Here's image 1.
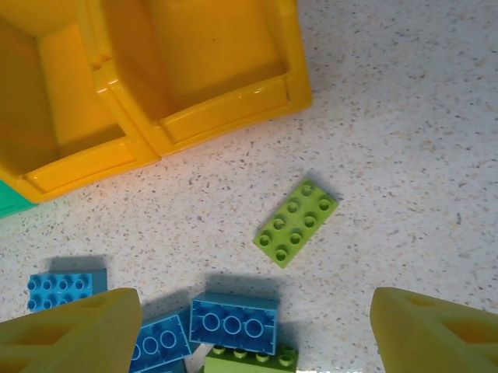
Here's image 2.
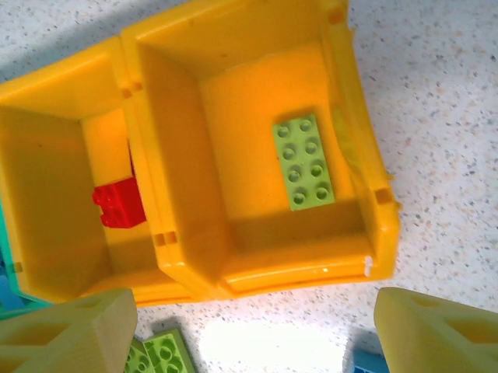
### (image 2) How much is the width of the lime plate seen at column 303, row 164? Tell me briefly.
31 mm, roughly.

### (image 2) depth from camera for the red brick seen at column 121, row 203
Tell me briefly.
Close to 197 mm.

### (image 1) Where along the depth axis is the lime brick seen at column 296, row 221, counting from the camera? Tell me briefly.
Depth: 225 mm.

